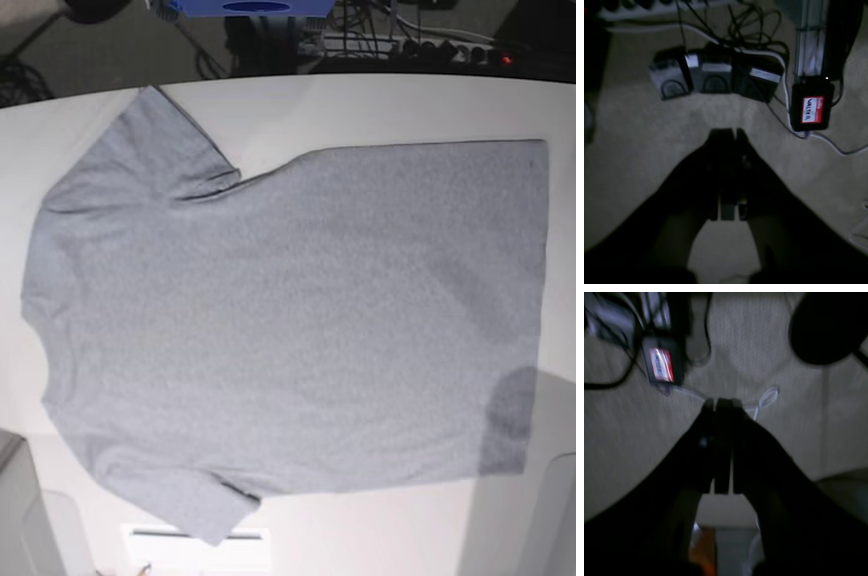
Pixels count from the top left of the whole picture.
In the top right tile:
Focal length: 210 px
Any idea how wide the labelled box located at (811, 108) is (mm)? 105 millimeters
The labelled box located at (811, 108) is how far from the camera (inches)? 23.0 inches
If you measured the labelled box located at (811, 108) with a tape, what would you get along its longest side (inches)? 6.0 inches
